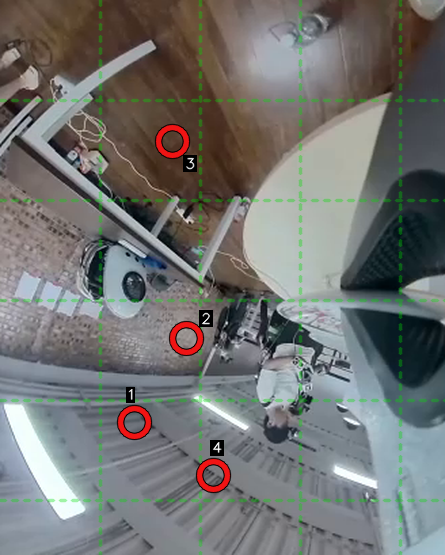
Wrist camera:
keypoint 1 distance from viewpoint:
271 cm.
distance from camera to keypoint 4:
209 cm.
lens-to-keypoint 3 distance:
121 cm.
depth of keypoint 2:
415 cm.
